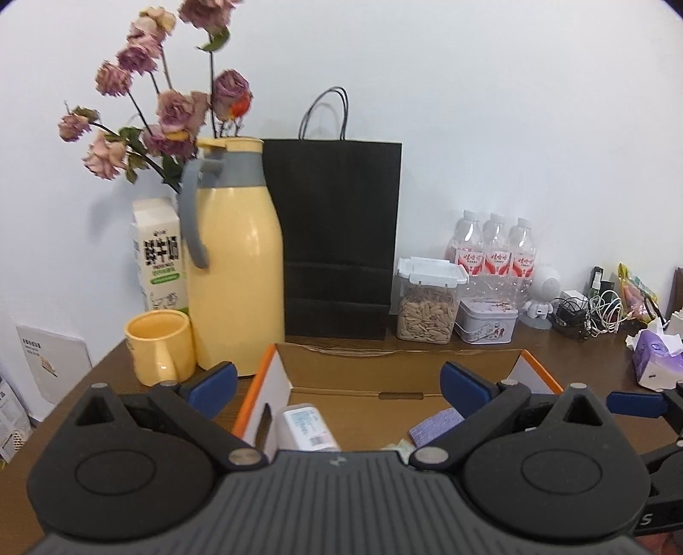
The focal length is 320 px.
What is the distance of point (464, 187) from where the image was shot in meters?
0.569

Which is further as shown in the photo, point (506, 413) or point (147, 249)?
point (147, 249)

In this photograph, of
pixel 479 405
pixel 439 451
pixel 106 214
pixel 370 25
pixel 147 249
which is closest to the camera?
pixel 439 451

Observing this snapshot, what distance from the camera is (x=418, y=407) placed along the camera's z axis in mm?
364

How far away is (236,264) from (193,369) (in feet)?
0.551

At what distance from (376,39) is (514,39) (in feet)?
1.025

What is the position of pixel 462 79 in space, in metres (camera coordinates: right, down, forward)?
(0.243, -0.404, 0.497)

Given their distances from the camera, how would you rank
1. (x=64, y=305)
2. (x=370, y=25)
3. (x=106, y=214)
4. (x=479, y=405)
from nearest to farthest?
(x=479, y=405), (x=370, y=25), (x=106, y=214), (x=64, y=305)

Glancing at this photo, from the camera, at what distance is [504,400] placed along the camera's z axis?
0.082 meters

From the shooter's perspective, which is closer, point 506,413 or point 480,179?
point 506,413

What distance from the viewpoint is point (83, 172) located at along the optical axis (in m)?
0.548

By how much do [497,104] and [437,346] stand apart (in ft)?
1.622

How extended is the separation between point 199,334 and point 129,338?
0.097 m

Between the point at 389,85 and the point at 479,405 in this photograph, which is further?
the point at 389,85

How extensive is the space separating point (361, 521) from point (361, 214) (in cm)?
46.3

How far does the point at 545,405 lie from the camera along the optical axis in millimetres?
77

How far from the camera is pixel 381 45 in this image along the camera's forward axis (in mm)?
479

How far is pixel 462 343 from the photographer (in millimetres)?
530

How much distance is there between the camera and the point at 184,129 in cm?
35.7

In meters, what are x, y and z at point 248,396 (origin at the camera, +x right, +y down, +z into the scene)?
(-0.081, 0.100, 0.266)

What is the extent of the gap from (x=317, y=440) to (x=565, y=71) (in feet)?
2.801

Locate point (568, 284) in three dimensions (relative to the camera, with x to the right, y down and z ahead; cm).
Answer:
(55.9, -0.3, 62.9)

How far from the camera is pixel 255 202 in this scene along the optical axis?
0.370 m
